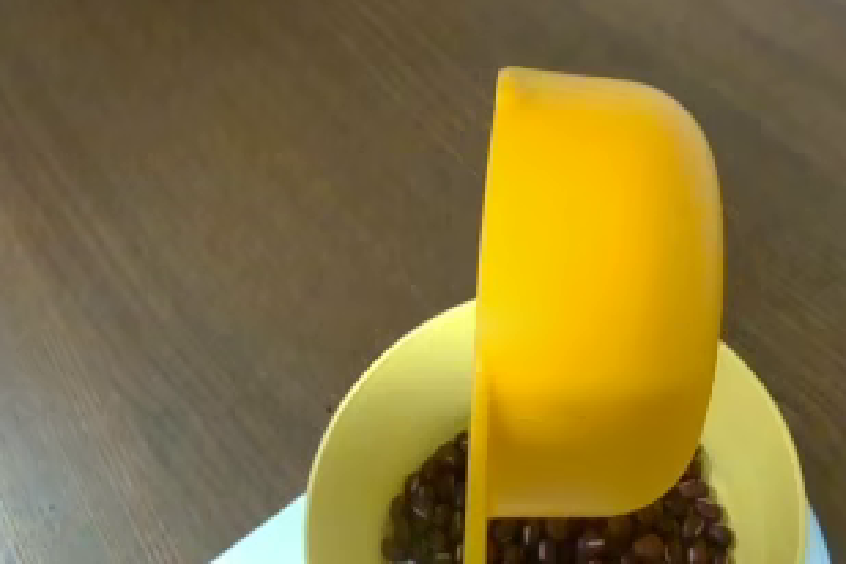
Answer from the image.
(1) Which one is deeper in the image, the orange-yellow plastic scoop or the bowl? Tell me briefly.
Solution: The bowl is deeper.
(2) Do you know how wide the orange-yellow plastic scoop is? Round it. Tell me briefly.
Solution: Close to 3cm.
(3) Estimate the actual length of the orange-yellow plastic scoop. Round it. Tell me briefly.
Solution: Somewhere around 5cm.
